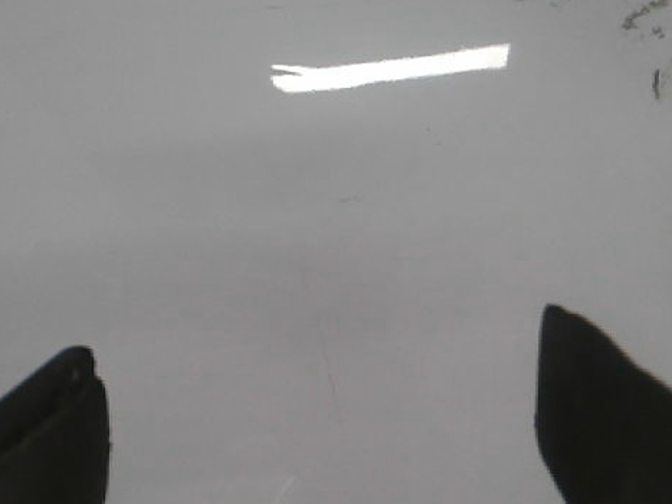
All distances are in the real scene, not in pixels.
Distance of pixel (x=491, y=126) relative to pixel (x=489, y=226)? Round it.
2 inches
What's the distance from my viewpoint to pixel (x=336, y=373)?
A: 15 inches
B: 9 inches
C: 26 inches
A: 15 inches
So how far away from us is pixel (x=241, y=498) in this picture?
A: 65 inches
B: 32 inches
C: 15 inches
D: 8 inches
C: 15 inches
